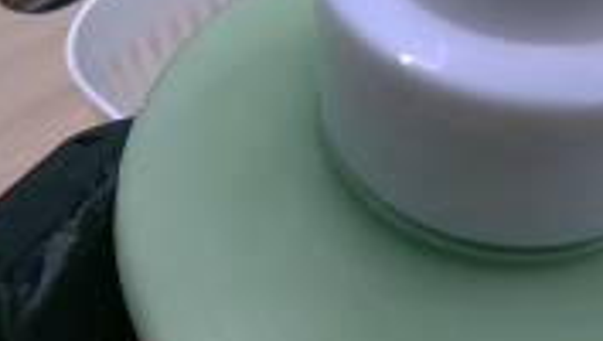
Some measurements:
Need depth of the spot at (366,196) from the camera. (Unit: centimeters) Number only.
6.9
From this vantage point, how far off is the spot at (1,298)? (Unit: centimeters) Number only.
6.6
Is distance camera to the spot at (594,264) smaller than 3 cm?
no
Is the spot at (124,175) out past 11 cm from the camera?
no
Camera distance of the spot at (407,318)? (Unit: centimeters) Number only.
6.3
